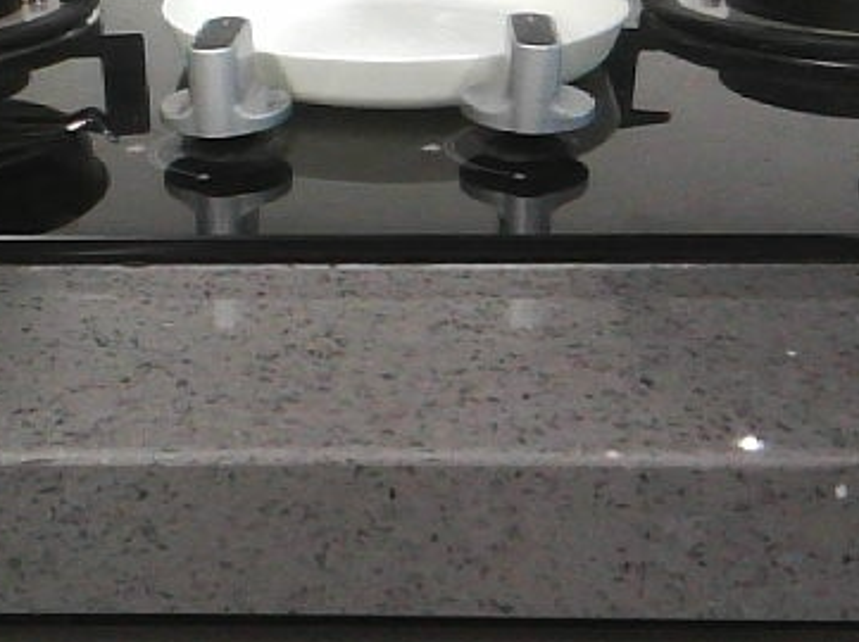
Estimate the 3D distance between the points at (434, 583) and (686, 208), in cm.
65.6
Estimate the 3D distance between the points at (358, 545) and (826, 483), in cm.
9.4
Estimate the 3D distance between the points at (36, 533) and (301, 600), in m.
0.056
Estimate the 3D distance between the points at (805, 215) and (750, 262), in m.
0.594
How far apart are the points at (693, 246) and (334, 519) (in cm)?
13.1
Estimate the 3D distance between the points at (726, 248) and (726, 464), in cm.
9.3
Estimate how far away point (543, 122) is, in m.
0.346
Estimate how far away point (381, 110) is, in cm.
39.6
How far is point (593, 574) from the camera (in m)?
0.241
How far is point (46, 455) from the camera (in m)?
0.234
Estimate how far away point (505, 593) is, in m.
0.244
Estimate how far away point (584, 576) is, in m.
0.242
